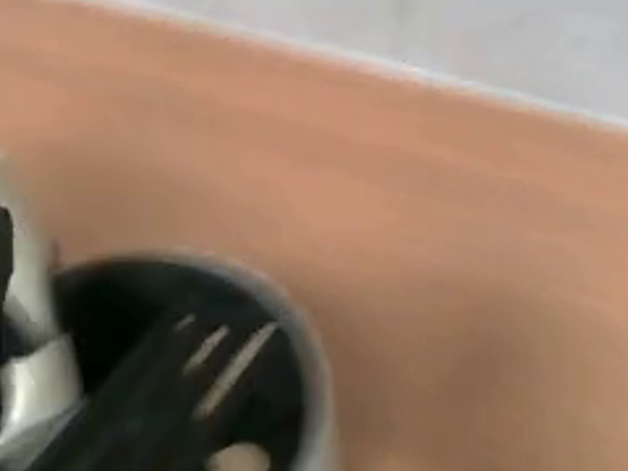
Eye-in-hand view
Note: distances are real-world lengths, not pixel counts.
distance from the spot at pixel <289, 27> to the spot at pixel <501, 85> is roughly 20 centimetres
The vector from the spot at pixel <351, 103> to the spot at pixel <11, 87> has a length of 35 centimetres.
As far as I can tell, the spot at pixel <569, 171> is 68 centimetres from the camera.
The spot at pixel <435, 406> and the spot at pixel <587, 137> sit about 28 centimetres from each other.
